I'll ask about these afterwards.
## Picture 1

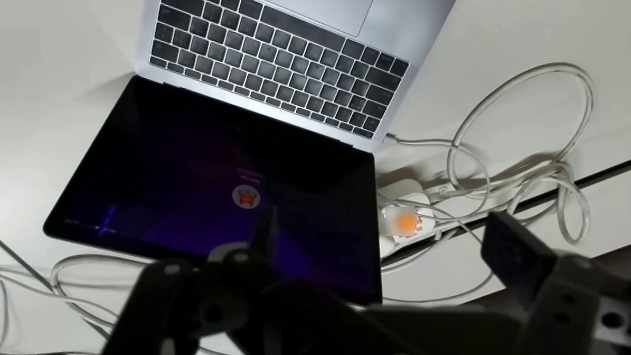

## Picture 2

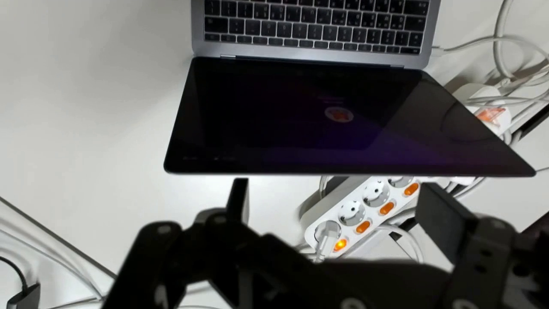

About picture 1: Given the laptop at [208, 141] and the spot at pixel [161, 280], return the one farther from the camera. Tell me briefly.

The laptop at [208, 141], by depth.

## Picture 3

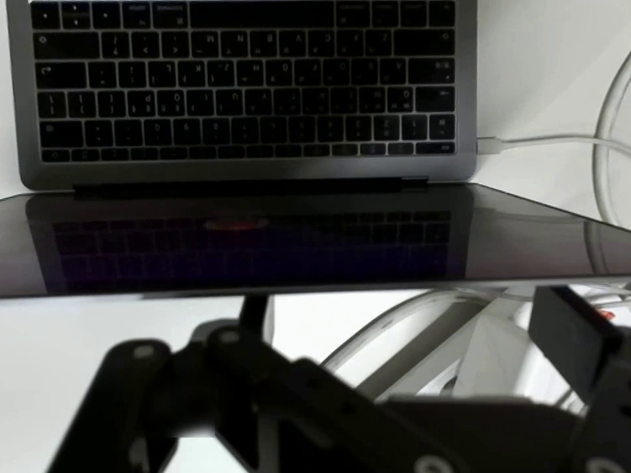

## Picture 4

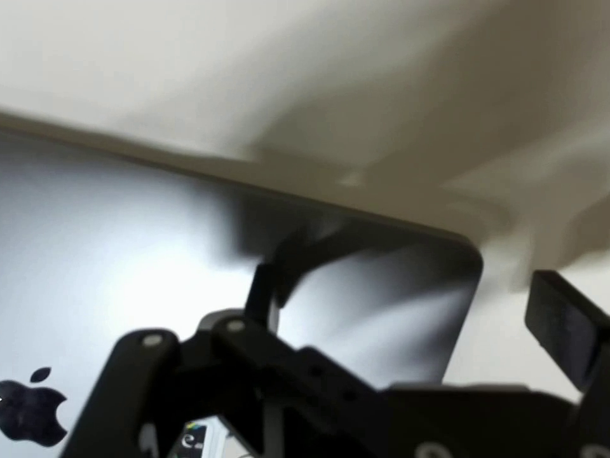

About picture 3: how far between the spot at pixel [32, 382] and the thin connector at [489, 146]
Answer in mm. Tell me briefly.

Around 355 mm, point to point.

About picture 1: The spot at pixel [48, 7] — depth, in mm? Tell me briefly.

390 mm.

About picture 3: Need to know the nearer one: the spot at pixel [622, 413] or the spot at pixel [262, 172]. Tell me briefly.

Closer: the spot at pixel [622, 413]

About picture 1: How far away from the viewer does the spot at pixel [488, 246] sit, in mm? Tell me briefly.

Somewhere near 159 mm.

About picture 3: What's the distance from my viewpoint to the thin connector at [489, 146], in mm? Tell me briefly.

Estimated at 335 mm.

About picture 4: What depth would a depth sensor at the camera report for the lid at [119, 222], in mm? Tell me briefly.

It's roughly 161 mm from the lens.

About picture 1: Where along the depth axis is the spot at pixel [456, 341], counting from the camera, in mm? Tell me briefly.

Roughly 86 mm from the viewpoint.

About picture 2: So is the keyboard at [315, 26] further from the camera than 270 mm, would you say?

yes

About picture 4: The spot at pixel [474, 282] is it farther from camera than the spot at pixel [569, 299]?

yes

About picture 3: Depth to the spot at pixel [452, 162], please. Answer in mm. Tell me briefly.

The depth is 327 mm.

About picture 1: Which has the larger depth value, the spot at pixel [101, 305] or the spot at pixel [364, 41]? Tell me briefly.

The spot at pixel [101, 305] is deeper.

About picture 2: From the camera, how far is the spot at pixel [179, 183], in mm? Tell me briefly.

429 mm from the camera.

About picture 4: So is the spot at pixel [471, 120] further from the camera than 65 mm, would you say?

yes

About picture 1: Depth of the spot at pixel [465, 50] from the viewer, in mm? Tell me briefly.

450 mm from the camera.

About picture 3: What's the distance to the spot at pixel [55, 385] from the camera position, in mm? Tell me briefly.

Close to 331 mm.

